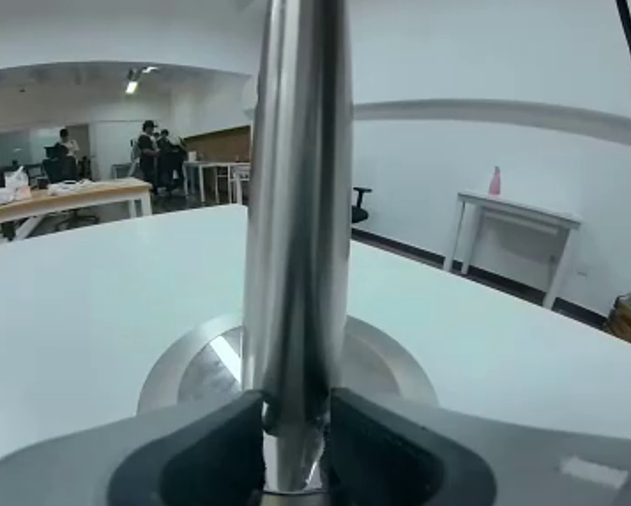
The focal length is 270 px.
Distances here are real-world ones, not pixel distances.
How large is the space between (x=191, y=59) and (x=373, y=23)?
238.8cm

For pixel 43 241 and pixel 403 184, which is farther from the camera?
pixel 403 184

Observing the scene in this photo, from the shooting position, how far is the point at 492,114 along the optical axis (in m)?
1.879

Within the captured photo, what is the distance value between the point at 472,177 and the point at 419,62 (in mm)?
1158

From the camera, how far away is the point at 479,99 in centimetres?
187.6

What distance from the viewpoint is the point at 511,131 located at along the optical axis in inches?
71.42

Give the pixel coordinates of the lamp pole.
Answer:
(292, 172)

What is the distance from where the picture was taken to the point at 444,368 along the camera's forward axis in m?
0.183

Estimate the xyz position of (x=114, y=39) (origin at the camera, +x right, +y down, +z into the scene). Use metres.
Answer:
(-2.381, -2.650, 2.208)

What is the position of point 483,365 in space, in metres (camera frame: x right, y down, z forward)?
(0.135, 0.088, 0.186)

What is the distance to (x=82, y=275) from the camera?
0.879 feet

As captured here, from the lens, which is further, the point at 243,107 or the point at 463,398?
the point at 243,107

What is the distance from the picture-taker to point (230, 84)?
4.073 metres

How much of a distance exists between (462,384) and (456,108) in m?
2.613

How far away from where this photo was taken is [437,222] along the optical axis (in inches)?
98.33

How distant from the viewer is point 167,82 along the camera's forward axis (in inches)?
178.61

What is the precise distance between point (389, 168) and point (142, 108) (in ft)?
16.739

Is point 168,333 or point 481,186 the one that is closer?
point 168,333
